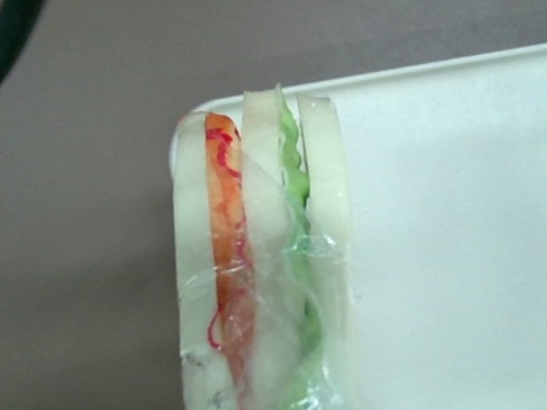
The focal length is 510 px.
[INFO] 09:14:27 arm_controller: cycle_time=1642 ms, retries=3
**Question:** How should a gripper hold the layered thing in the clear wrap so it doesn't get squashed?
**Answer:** Gently, with a light, even grip

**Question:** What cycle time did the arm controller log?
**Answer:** The arm controller logged a cycle time of 1642 ms.

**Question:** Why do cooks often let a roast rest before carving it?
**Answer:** So it keeps its juices

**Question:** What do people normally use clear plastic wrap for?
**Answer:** Keeping food fresh and covered

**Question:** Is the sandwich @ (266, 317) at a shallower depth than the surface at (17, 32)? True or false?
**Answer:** True.

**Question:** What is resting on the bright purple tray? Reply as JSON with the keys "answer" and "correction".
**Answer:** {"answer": "a wrapped sandwich", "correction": "the tray is white, not bright purple"}

